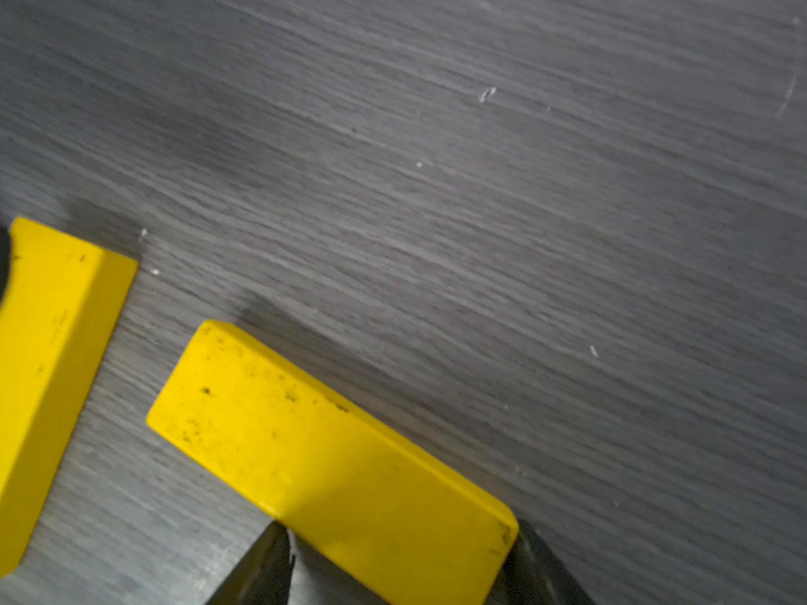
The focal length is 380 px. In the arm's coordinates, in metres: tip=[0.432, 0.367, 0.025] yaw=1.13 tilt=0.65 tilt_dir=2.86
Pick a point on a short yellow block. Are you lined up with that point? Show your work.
Short yellow block: at (328, 473)
Where the gripper would land, going straight down: (409, 536)
Offset right in the picture ≈ -0.018 m
Offset up in the picture ≈ 0.016 m
Picture right, in the arm's axes = (cos(yaw), sin(yaw)) = (cos(1.13), sin(1.13)) = (0.427, 0.904)
Picture up, in the arm's axes = (-sin(yaw), cos(yaw)) = (-0.904, 0.427)
Move = offset right * picture right + offset up * picture up = -0.018 * (0.427, 0.904) + 0.016 * (-0.904, 0.427) = (-0.022, -0.009) m
New position = tip + move = (0.432, 0.367) + (-0.022, -0.009) = (0.410, 0.358) m
Distance to move = sqrt((-0.022)^2 + (-0.009)^2) = 0.024 m
Lined up (within 0.02 m)? 0.024 >= 0.02, so no
